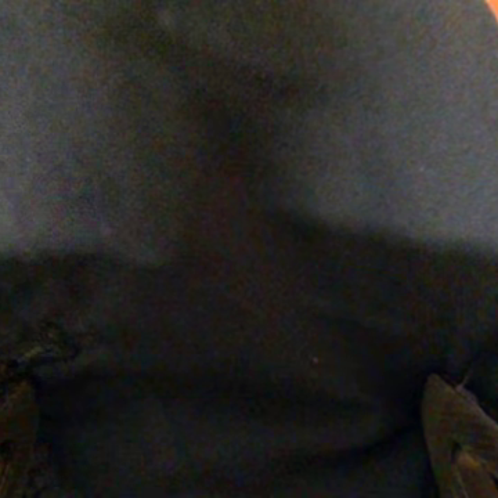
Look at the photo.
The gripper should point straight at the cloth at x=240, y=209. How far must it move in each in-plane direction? That's 3 millimeters right and 35 millimeters up.
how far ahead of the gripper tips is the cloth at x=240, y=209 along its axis Roughly 29 millimeters ahead of the tips.
